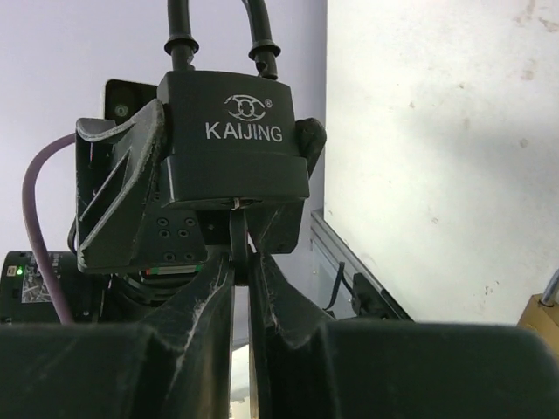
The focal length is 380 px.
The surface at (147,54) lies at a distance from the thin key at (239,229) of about 50.9 cm.
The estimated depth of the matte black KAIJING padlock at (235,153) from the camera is 13.3 cm.
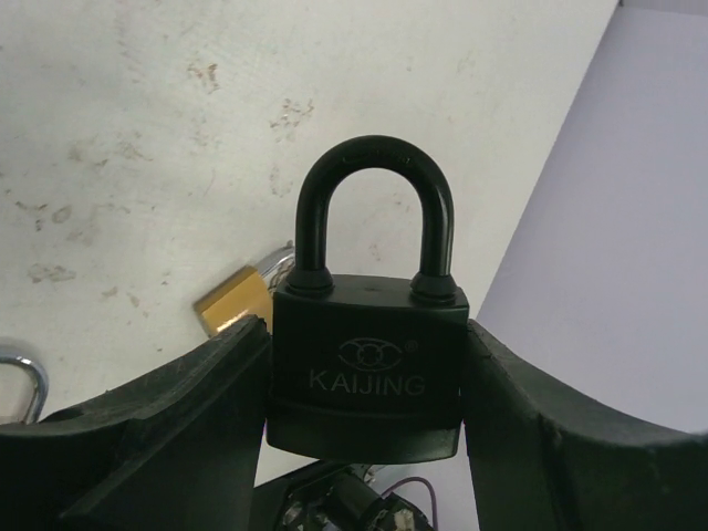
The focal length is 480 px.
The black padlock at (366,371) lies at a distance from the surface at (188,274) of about 22.6 cm.
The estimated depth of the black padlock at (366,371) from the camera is 12.3 cm.
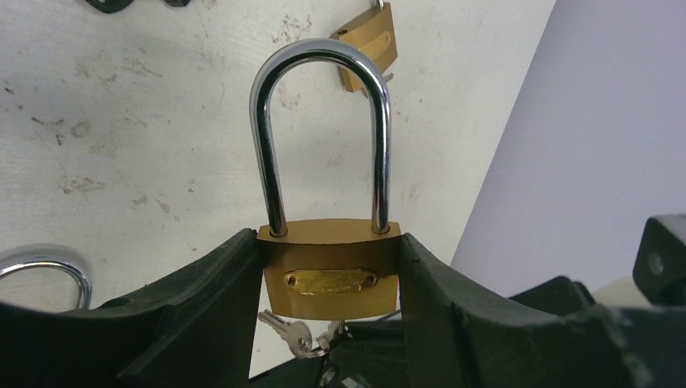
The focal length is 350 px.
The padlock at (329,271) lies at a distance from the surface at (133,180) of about 16.0 cm.
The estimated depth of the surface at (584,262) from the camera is 61.5 cm.
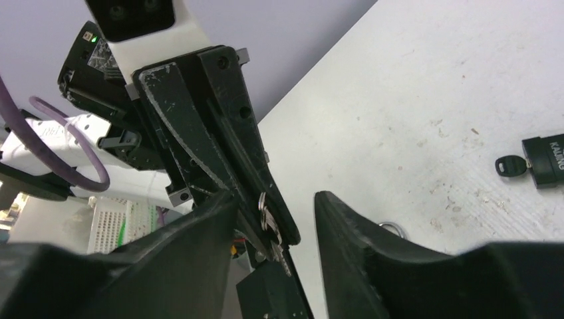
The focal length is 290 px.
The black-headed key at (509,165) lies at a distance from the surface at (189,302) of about 38.9 cm.
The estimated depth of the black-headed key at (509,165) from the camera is 33.2 cm.
